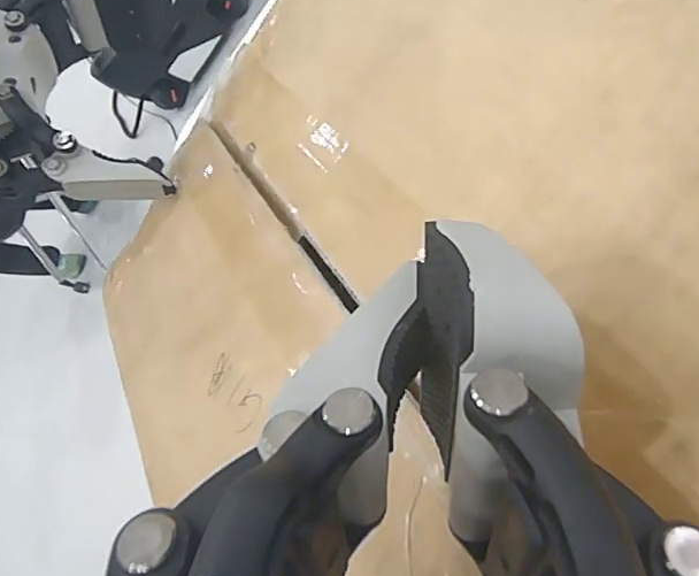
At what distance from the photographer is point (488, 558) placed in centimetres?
9.1

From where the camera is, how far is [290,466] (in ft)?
0.260

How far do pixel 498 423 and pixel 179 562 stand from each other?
45 mm

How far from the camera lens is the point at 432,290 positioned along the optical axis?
0.115m

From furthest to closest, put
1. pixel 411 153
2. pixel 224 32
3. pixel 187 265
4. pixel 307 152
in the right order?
pixel 224 32 > pixel 187 265 > pixel 307 152 > pixel 411 153

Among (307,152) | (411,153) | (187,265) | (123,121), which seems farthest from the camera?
(123,121)

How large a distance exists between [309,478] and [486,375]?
0.031 metres

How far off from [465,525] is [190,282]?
20.0 centimetres

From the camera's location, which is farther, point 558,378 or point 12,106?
point 12,106

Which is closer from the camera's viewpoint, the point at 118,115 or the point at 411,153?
the point at 411,153

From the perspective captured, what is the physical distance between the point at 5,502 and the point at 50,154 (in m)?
2.812

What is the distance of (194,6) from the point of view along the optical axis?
1920 millimetres

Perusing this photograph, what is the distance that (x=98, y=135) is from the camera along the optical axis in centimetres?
279.1

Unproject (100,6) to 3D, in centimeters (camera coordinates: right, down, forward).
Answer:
(-13.5, -15.2, 30.9)

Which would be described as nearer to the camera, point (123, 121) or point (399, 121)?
point (399, 121)

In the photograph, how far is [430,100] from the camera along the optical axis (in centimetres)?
19.5

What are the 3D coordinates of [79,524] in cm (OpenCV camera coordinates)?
(-93.4, 82.2, 205.6)

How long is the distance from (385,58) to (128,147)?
2551mm

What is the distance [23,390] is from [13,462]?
31.5 cm

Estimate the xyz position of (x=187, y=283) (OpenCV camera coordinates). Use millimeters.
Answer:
(-75, -2, 266)

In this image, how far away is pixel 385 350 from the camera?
0.102 metres

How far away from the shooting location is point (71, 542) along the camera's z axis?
6.805 ft

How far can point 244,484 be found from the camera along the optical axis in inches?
3.03
